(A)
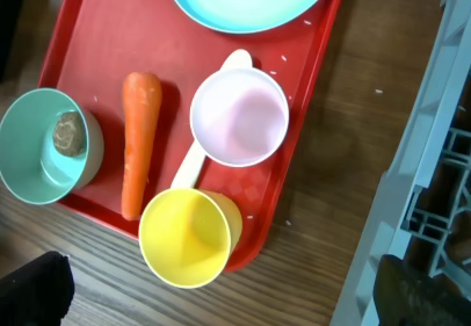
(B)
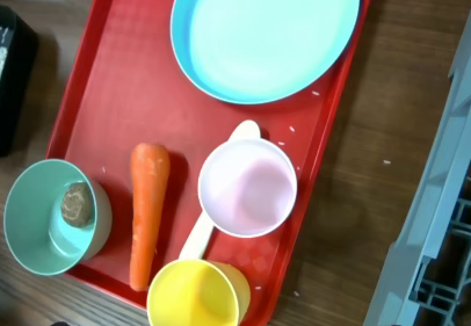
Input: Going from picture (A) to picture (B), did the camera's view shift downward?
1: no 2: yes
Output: 1
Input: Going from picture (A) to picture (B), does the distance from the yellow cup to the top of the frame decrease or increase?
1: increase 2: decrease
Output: 1
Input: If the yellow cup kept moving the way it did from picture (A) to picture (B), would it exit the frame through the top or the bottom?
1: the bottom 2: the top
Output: 1
